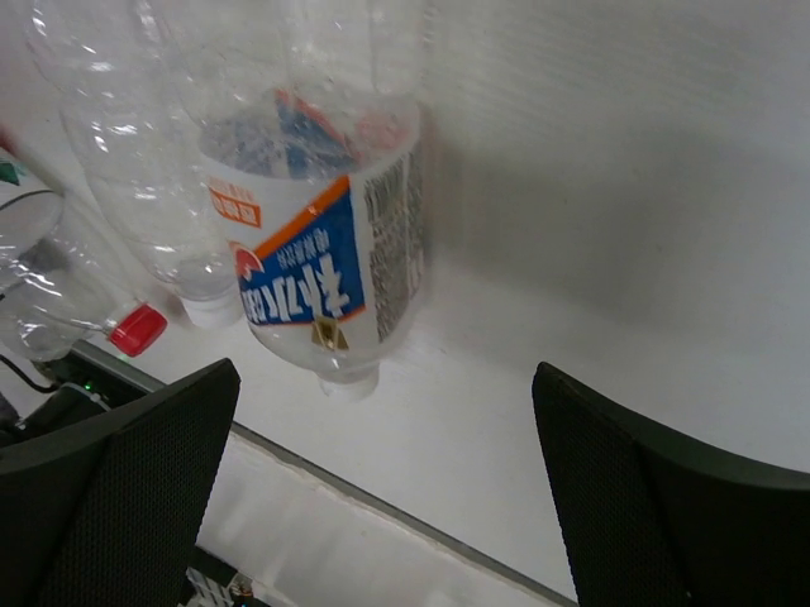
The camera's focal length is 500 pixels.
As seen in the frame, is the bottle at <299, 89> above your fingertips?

Yes.

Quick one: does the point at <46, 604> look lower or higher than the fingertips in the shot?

Lower.

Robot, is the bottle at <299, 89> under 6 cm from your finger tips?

No.

